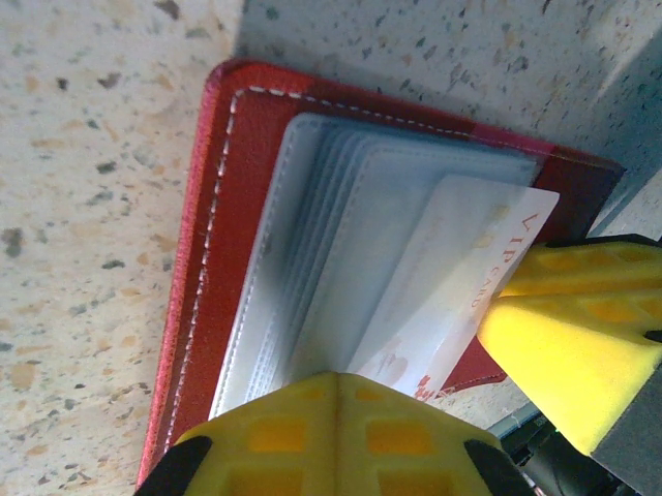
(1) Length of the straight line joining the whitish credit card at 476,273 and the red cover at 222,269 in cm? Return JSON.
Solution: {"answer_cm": 6.8}
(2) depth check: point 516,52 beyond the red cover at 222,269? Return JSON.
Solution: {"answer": true}
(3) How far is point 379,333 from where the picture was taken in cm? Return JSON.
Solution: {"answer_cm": 9.2}
